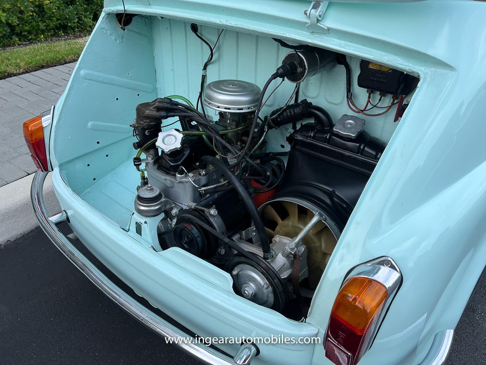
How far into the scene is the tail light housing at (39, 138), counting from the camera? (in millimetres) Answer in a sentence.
Relative to the camera, the tail light housing at (39, 138) sits at a depth of 1621 millimetres.

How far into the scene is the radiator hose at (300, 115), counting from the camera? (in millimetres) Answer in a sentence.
Relative to the camera, the radiator hose at (300, 115) sits at a depth of 1559 millimetres.

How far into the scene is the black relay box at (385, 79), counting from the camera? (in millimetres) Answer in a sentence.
Relative to the camera, the black relay box at (385, 79) sits at a depth of 1352 millimetres.

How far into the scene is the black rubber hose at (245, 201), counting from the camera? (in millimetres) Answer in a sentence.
Relative to the camera, the black rubber hose at (245, 201) sits at a depth of 1344 millimetres.

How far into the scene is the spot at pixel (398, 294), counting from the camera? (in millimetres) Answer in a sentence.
Relative to the camera, the spot at pixel (398, 294) sits at a depth of 1111 millimetres.

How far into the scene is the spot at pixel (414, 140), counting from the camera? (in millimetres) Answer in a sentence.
Relative to the camera, the spot at pixel (414, 140) sits at a depth of 1121 millimetres.

